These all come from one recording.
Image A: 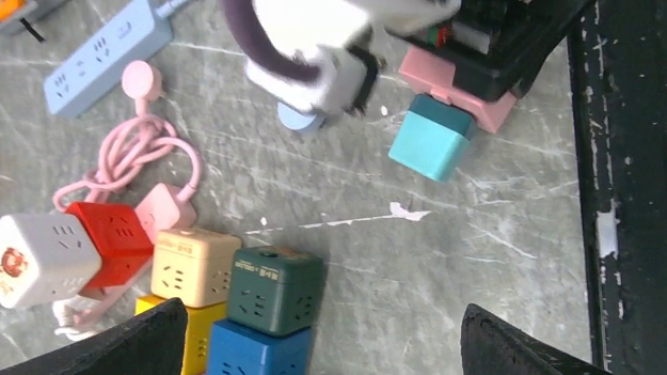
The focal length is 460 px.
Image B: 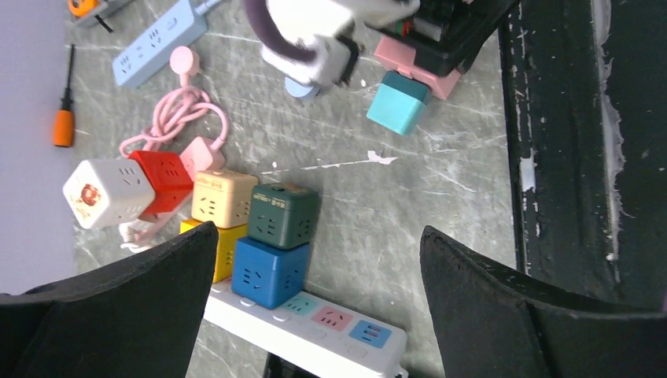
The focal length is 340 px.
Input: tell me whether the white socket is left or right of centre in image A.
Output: left
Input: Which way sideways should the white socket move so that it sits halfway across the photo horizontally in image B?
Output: right
